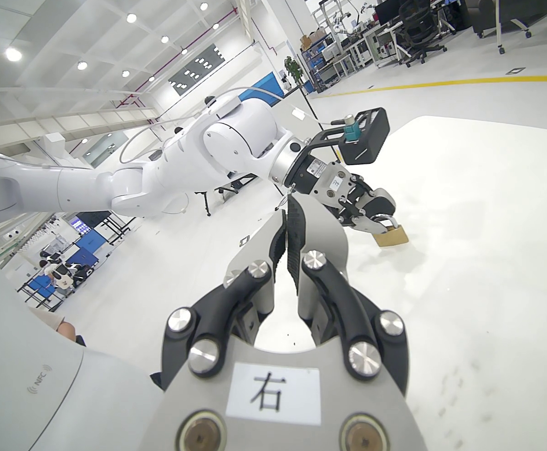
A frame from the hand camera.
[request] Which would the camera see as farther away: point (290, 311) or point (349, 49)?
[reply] point (349, 49)
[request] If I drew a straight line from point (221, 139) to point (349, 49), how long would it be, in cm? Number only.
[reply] 658.7
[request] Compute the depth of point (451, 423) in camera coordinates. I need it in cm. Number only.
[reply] 16.9
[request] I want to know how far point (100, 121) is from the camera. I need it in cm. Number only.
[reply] 507.4
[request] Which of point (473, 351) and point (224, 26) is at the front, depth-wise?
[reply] point (473, 351)
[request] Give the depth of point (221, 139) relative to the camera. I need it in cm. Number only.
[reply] 28.3
